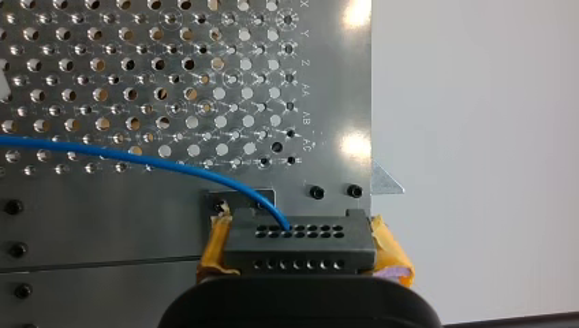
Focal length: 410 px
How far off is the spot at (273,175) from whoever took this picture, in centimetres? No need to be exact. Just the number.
30
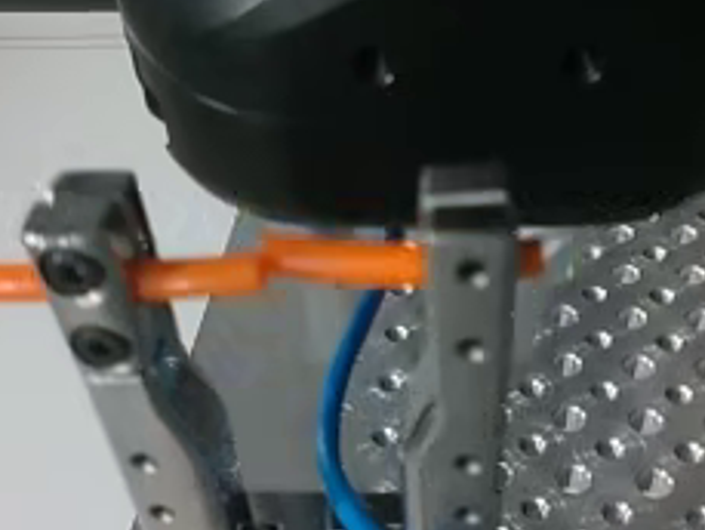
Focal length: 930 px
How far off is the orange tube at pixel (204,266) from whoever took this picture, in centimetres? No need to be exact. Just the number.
6
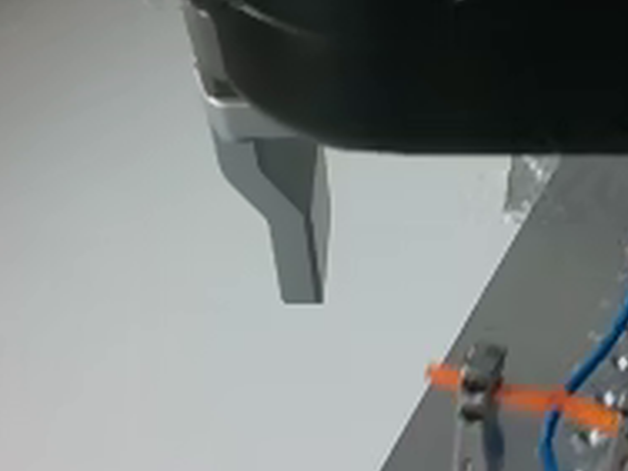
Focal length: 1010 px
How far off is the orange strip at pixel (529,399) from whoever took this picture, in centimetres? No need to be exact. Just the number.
16
